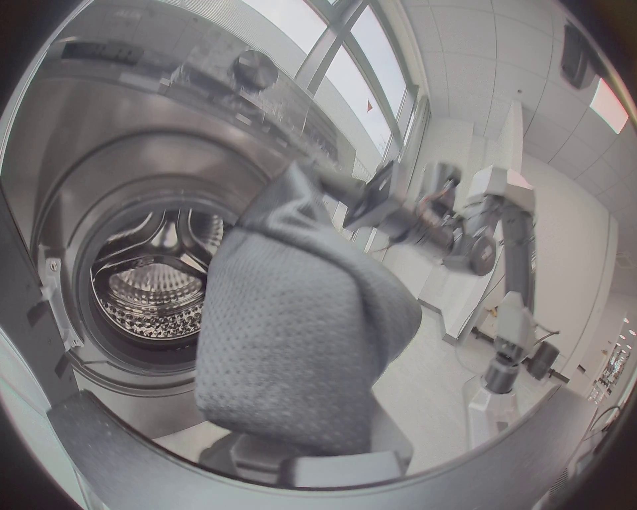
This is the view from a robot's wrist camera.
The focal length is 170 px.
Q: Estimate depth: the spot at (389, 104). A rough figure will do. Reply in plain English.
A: The distance between the lens and the spot at (389, 104) is 5ft.
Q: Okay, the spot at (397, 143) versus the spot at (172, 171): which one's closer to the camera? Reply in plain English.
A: Between the spot at (397, 143) and the spot at (172, 171), the lens is nearest to the spot at (172, 171).
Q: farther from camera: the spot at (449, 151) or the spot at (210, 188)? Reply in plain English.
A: Depth comparison of the spot at (449, 151) and the spot at (210, 188): the farther is the spot at (449, 151).
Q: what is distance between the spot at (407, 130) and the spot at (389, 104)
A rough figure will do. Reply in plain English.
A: A string stretched from the spot at (407, 130) to the spot at (389, 104) would measure 2ft.
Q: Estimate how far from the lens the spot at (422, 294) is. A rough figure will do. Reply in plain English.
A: In this image, the depth of the spot at (422, 294) is roughly 7ft.
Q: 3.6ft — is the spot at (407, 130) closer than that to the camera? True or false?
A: False.
